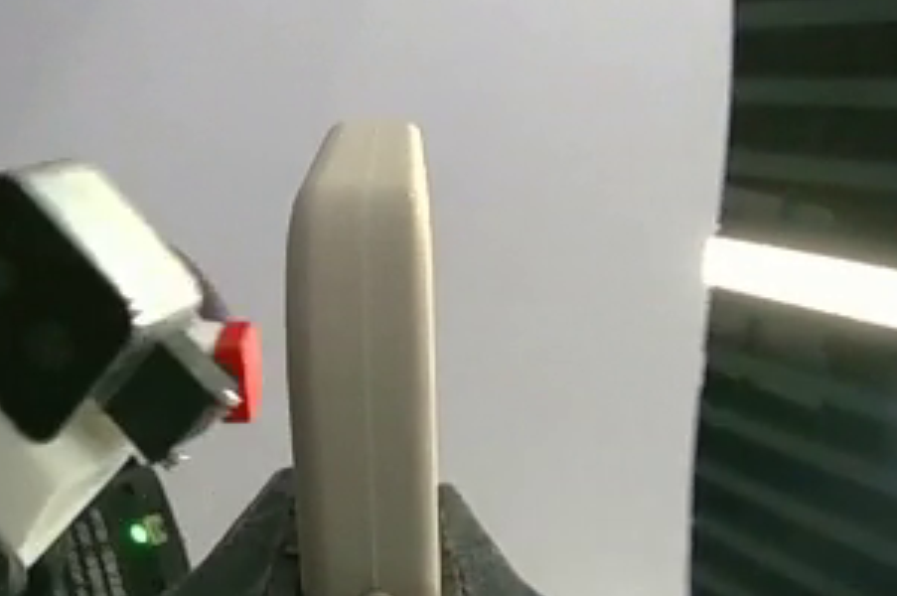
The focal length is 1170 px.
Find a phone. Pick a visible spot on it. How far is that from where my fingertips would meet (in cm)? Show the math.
Where the fingertips would meet: at (368, 504), depth ≈ 14.9 cm
Phone: at (362, 534), depth ≈ 9.7 cm
Ahead = object depth - fingertip depth = 9.7 - 14.9 = -5.2 cm
Right of the fingertips ≈ 0.0 cm
Down from the fingertips ≈ -0.4 cm
Distance = √(ahead² + right² + down²) = √((-5.2)² + 0.0² + (-0.4)²) = 5.2 cm
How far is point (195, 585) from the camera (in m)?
0.10
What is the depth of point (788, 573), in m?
2.94
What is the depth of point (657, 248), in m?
0.86
